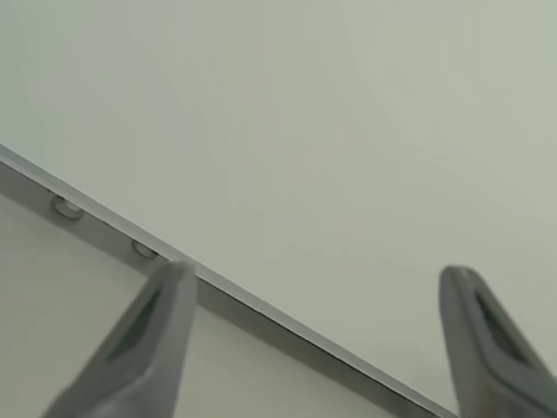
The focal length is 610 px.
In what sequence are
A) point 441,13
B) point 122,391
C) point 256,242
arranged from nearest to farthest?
point 122,391, point 441,13, point 256,242

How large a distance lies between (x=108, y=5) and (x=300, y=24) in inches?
7.00

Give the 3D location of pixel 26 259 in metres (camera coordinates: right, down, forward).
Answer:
(-0.286, 0.058, 0.692)

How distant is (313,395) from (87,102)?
19.61 inches

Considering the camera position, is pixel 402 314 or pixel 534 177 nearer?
pixel 534 177

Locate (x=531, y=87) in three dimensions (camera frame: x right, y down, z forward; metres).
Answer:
(0.250, -0.120, 0.587)

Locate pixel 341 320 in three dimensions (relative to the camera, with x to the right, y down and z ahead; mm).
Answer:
(86, 147, 787)

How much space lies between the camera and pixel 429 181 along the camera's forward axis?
65.7 centimetres

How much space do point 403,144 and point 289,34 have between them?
165 mm

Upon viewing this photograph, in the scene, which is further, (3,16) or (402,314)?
(402,314)

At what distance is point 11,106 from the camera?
25.06 inches

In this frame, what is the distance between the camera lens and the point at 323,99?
0.610 m

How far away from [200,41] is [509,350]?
1.785 feet

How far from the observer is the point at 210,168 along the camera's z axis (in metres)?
0.663

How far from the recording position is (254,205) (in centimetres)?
68.9

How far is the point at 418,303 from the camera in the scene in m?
0.761

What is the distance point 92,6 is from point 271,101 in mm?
187

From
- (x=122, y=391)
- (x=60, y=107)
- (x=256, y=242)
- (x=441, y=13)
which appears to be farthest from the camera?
(x=256, y=242)

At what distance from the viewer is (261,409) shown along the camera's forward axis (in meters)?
0.764

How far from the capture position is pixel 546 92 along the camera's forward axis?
589 millimetres

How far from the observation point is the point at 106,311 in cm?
71.2

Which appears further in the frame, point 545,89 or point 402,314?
point 402,314

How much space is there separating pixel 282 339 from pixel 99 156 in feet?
1.274
